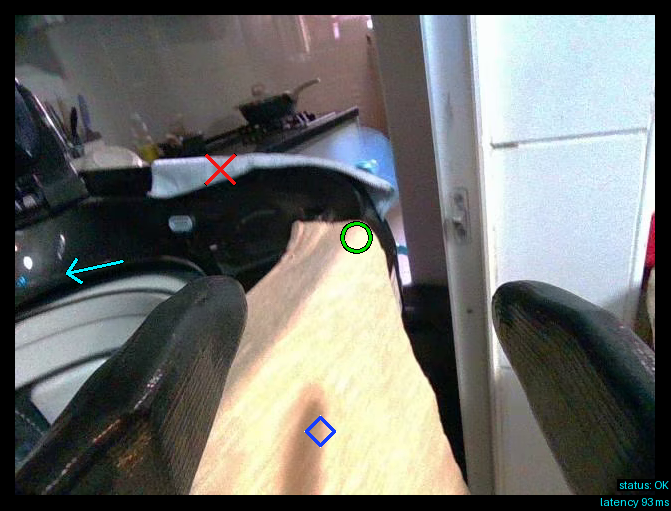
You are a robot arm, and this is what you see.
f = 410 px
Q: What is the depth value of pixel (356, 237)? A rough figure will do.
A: 31 cm
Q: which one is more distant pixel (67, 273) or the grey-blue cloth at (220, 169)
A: pixel (67, 273)
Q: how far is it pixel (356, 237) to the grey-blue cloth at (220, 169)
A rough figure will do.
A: 18 cm
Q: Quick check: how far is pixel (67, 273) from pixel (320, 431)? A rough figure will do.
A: 43 cm
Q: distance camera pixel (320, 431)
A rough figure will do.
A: 21 cm
